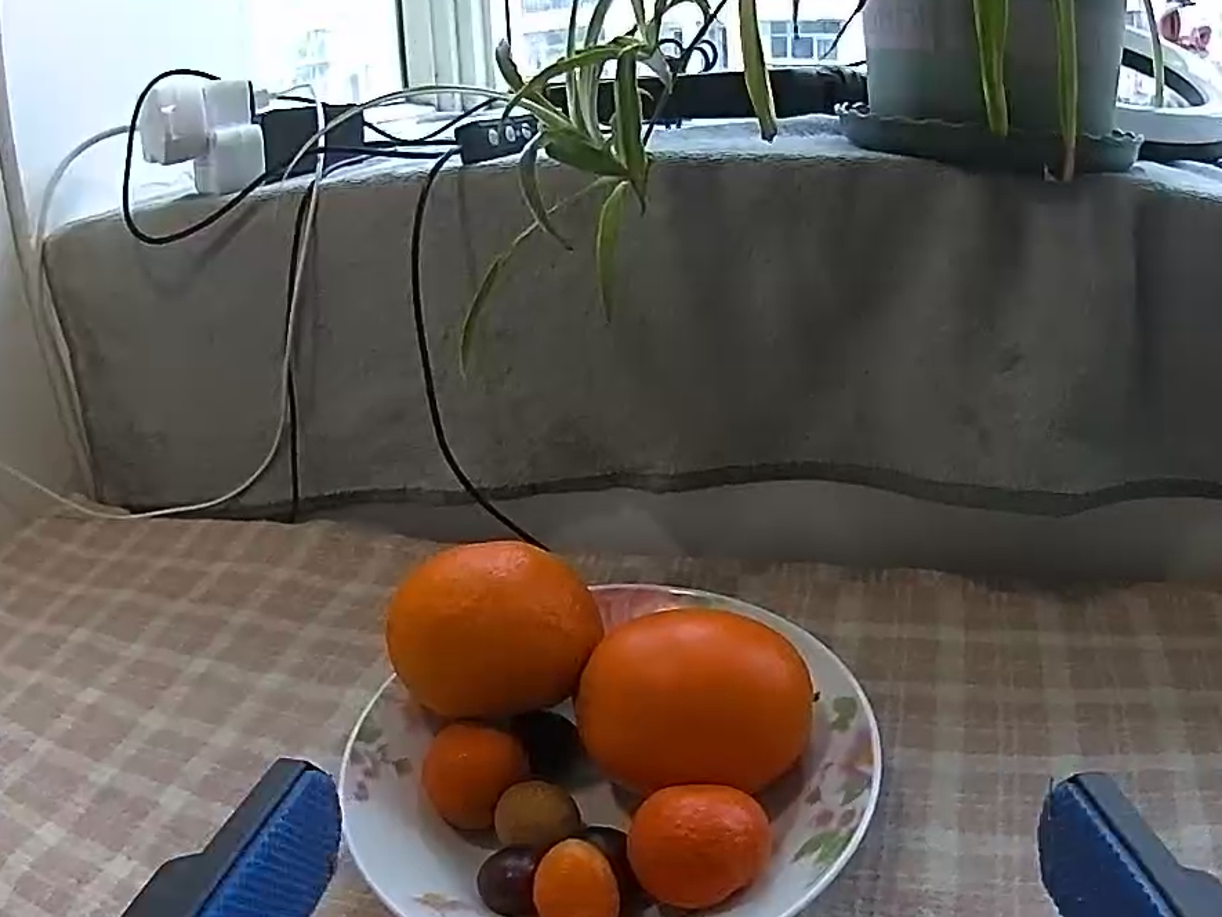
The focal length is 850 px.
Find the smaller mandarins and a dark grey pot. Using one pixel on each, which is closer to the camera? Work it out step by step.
Smaller mandarins: pixel (700, 845), depth ≈ 22.1 cm
Dark grey pot: pixel (927, 40), depth ≈ 31.4 cm
Depths: 22.1 < 31.4
Closer to the camera: smaller mandarins
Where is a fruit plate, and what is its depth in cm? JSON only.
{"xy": [852, 767], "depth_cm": 26.2}
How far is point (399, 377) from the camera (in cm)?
43.2
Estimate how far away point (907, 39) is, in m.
0.320
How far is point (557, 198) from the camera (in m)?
0.366
